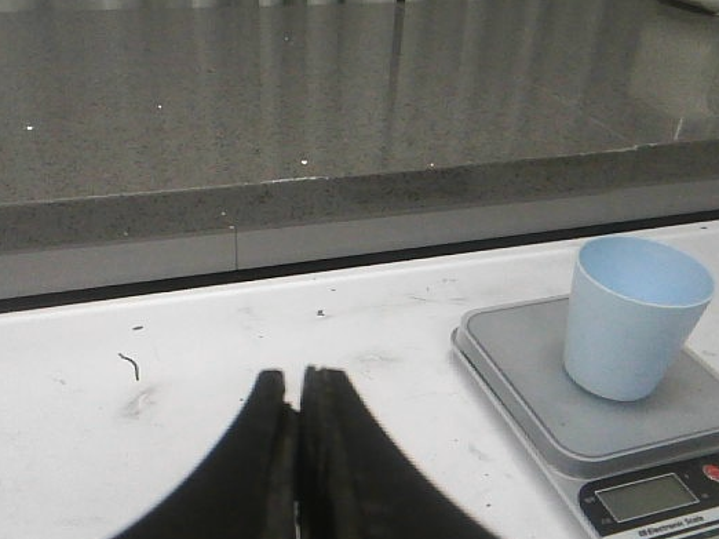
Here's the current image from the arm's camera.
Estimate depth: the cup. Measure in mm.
416
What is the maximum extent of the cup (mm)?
100
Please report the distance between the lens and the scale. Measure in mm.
396
